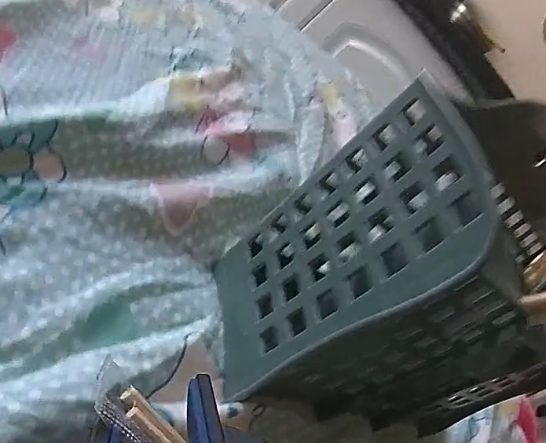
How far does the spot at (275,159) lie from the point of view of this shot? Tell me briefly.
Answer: The depth of the spot at (275,159) is 30.5 cm.
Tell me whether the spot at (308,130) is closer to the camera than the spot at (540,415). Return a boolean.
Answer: True
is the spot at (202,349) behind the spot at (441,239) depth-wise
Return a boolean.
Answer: True
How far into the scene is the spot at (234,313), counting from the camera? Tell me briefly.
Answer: From where the picture was taken, the spot at (234,313) is about 19.3 cm away.
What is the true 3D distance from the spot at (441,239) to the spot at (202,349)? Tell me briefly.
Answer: The estimated distance from the spot at (202,349) to the spot at (441,239) is 9.3 cm.
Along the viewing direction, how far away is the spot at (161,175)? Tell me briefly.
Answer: The z-distance from the camera to the spot at (161,175) is 21.5 cm.
